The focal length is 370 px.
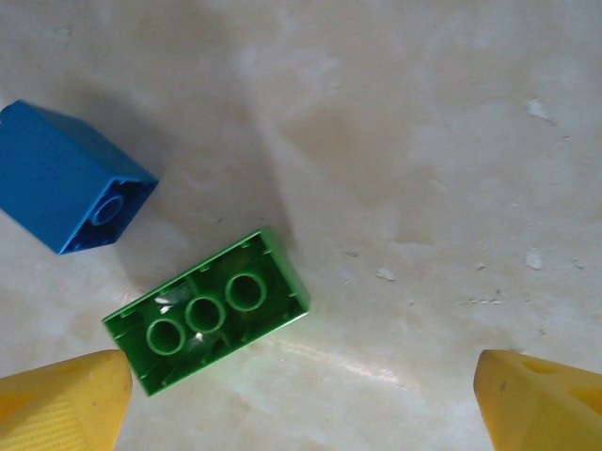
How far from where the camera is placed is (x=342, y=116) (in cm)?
13.7

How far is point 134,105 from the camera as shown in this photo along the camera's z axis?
14.1 centimetres

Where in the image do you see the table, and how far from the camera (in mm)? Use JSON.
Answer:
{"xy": [423, 141], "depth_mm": 136}

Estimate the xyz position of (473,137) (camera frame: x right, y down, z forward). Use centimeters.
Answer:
(6.3, -3.4, 13.5)

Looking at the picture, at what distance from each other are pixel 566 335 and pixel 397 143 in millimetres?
97

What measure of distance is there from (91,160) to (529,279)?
0.515 ft

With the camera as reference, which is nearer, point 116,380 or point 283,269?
point 116,380

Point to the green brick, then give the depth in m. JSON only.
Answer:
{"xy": [207, 310], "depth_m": 0.131}

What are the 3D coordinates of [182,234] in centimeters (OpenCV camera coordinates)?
(-4.6, 0.2, 14.4)

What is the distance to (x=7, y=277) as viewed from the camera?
0.491ft

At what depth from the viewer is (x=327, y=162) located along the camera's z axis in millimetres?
138

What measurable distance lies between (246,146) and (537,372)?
0.112m

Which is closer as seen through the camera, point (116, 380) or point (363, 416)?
point (116, 380)

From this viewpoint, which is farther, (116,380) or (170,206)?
(170,206)

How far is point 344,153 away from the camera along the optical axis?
138 mm

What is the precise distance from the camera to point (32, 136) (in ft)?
0.371

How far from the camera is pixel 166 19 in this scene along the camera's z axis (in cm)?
13.7

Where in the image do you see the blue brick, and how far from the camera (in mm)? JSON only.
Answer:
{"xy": [71, 193], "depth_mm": 113}

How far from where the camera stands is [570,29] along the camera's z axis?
0.130 meters

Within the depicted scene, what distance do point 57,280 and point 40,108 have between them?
0.225 ft
